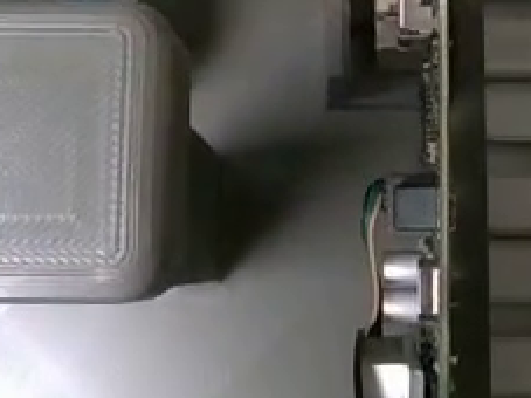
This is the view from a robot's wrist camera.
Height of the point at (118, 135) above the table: 14.3 cm.
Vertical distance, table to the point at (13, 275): 14.1 cm.
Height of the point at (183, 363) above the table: 0.0 cm.
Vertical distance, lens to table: 22.6 cm.
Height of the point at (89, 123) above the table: 14.3 cm.
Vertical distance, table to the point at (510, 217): 0.0 cm.
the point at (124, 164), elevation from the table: 14.2 cm.
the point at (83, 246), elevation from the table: 14.2 cm.
